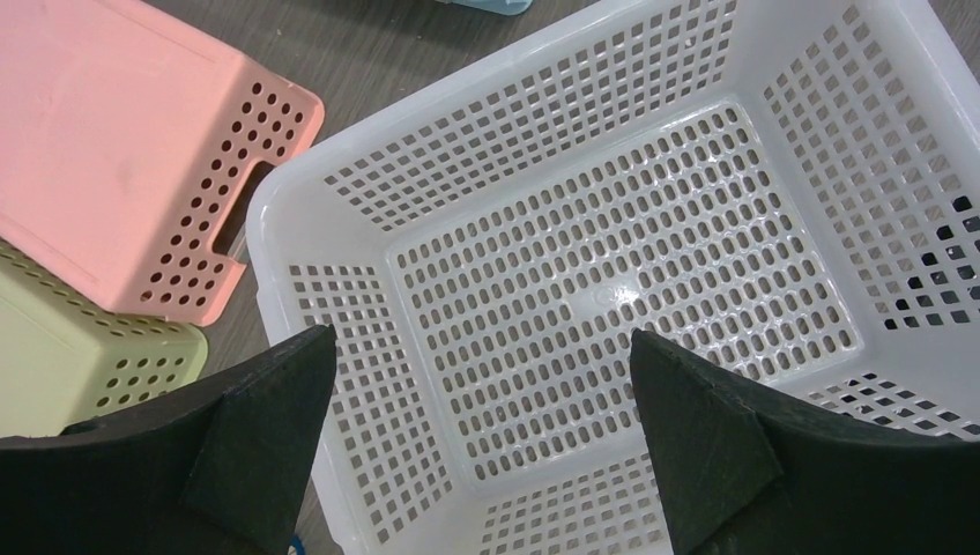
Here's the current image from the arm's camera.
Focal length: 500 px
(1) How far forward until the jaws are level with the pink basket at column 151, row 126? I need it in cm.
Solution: It's 20.5 cm.
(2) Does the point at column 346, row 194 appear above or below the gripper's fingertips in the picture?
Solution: In the picture, the point at column 346, row 194 is above the gripper's fingertips.
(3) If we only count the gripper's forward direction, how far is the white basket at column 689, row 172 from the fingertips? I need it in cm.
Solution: It's 18.4 cm.
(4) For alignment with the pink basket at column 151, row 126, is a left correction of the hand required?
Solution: Yes.
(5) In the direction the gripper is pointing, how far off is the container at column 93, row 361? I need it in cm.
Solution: Approximately 8.4 cm.
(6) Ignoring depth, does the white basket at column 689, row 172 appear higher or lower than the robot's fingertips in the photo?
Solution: In the photo, the white basket at column 689, row 172 appears higher than the robot's fingertips.
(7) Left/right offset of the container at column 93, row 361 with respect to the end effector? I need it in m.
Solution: 0.255 m to the left to line up with the container at column 93, row 361.
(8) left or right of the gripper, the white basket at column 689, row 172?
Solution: Right, I think.
